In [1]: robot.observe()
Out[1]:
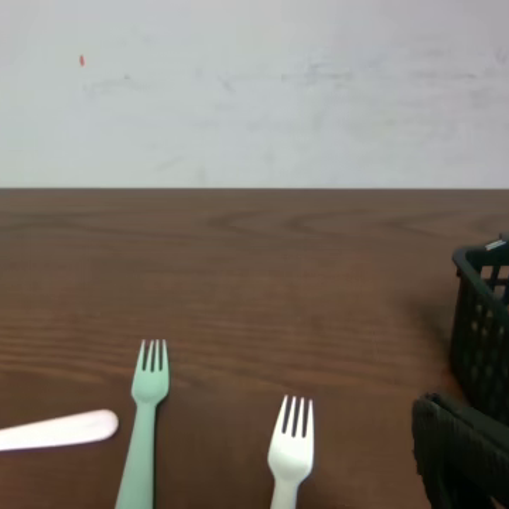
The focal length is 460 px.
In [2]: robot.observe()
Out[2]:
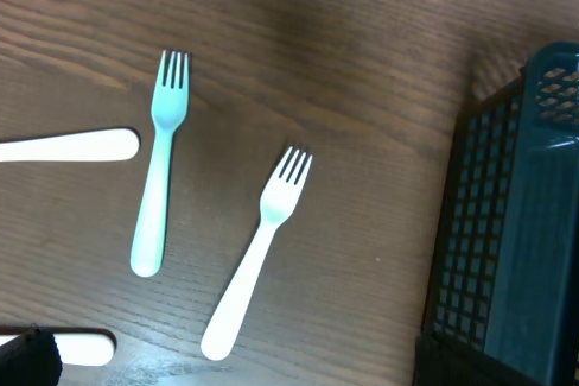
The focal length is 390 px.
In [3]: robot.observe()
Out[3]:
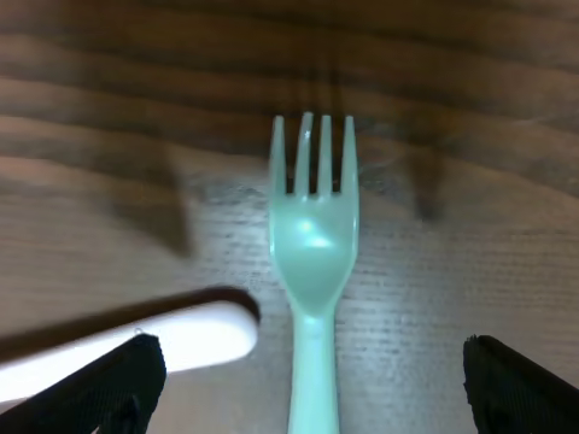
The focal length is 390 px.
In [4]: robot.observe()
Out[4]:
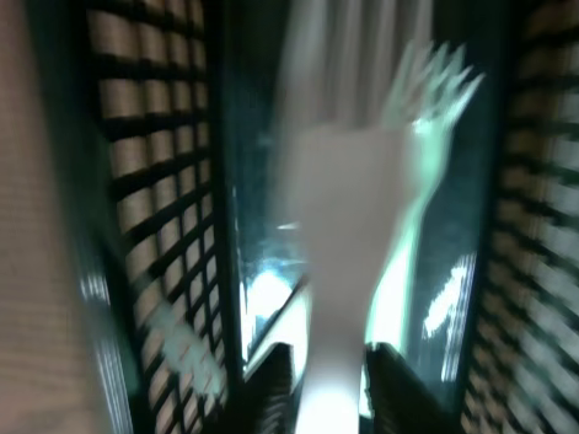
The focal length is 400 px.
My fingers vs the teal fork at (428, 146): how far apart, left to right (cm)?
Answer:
3.7 right
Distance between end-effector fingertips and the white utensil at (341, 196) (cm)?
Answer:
6.5
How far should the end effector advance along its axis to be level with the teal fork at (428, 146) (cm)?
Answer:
6.8
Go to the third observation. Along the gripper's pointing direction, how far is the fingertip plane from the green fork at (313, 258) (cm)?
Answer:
2.6
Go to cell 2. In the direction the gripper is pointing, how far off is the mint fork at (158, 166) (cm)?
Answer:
19.4
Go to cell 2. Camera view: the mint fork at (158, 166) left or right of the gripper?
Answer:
left
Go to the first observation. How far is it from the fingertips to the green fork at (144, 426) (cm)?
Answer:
21.2
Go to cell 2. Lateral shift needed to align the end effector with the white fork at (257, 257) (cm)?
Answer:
1.8 right
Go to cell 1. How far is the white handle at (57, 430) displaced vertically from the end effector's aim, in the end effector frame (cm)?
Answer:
15.4 down
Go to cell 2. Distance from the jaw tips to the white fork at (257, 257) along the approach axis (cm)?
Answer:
16.8
